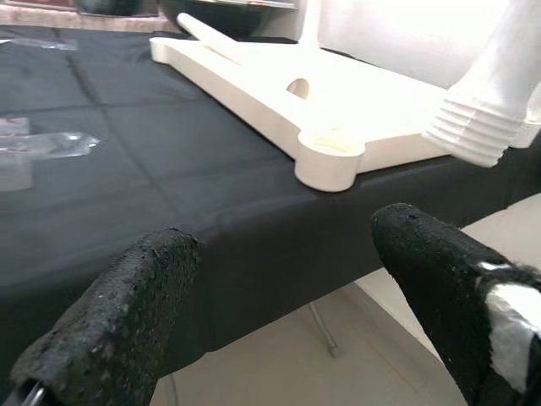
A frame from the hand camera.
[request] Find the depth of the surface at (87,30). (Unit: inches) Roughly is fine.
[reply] Approximately 32 inches
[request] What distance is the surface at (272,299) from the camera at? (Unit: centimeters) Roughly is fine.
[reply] Approximately 30 centimeters
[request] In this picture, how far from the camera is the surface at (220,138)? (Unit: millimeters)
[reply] Approximately 395 millimeters
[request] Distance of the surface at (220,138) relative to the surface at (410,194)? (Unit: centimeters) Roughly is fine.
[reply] Approximately 22 centimeters
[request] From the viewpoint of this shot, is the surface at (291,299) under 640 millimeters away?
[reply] Yes
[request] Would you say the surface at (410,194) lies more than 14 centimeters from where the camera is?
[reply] Yes
